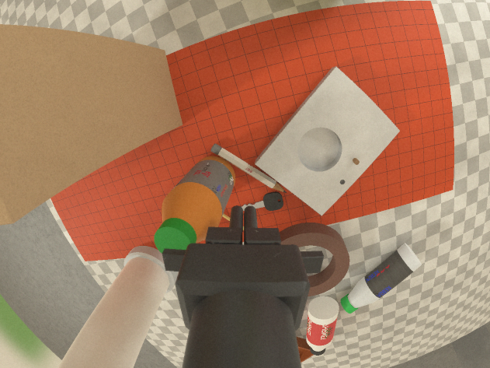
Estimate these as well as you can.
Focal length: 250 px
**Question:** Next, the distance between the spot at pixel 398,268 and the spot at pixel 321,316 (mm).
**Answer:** 132

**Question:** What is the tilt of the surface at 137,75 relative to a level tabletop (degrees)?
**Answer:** 90

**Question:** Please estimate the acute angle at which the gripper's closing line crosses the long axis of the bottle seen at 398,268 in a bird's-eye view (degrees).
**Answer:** 53

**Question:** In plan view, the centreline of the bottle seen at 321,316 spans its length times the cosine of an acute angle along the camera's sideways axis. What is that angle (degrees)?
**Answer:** 83

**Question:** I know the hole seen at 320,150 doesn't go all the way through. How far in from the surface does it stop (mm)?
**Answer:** 14

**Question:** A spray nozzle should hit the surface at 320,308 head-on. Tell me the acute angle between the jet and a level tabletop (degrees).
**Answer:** 0

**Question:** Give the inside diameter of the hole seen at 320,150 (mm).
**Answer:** 49

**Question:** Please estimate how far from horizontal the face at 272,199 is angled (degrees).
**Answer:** 0

